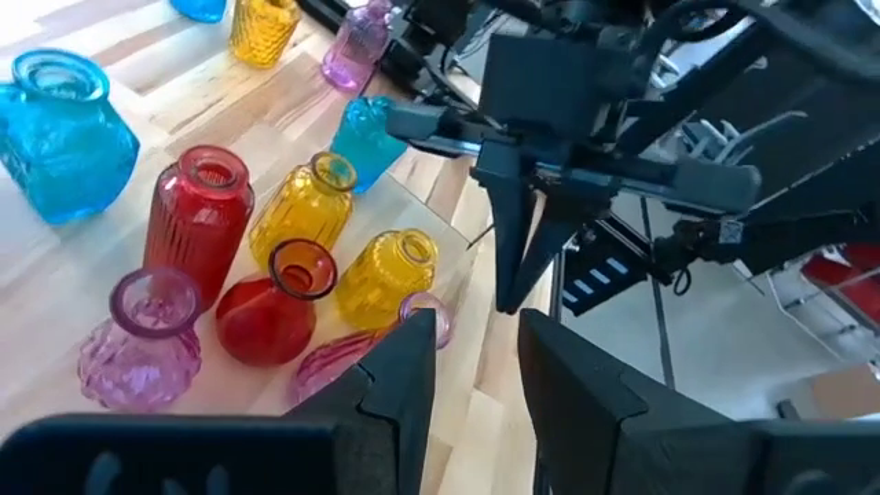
Measured sideways from the fingers, the position of the vases seen at (277, 294) is 12 cm to the left.
The forward offset of the vases seen at (277, 294) from the gripper's fingertips along the gripper's pointing direction is 17 cm.
